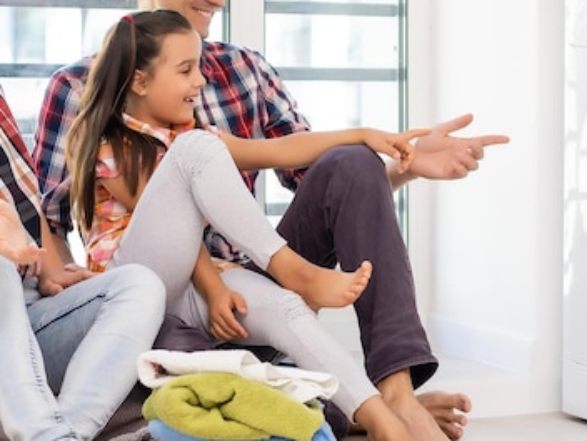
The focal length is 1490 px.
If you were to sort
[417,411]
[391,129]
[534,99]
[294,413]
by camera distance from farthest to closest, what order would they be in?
[391,129]
[534,99]
[417,411]
[294,413]

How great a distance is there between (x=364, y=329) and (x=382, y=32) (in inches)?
47.2

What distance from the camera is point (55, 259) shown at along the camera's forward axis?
2.57 meters

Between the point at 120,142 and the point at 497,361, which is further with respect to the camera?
the point at 497,361

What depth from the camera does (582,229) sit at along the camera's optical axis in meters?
2.81

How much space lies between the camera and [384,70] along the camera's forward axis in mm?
3526

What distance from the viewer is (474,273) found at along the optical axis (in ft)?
10.8

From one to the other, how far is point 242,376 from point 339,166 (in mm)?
523

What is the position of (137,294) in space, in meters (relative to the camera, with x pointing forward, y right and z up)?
(2.30, -0.24, -0.11)

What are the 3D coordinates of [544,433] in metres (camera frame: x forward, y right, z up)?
(2.73, 0.46, -0.39)

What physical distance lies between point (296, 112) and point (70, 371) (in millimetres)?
859

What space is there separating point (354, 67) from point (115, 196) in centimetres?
108

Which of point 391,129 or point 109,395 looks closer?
point 109,395

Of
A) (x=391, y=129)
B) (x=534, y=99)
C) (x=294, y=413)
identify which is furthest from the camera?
(x=391, y=129)

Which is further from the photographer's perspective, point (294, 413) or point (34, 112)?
point (34, 112)

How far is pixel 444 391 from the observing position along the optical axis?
107 inches

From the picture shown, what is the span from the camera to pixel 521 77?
306cm

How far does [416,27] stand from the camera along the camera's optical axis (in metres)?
3.49

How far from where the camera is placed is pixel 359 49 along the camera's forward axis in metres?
3.51

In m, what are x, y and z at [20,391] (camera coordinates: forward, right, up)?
(2.12, -0.38, -0.24)

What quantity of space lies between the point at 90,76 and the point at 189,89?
0.18 metres

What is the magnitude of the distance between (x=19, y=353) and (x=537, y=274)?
123cm

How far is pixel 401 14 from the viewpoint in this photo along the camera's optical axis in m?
3.53
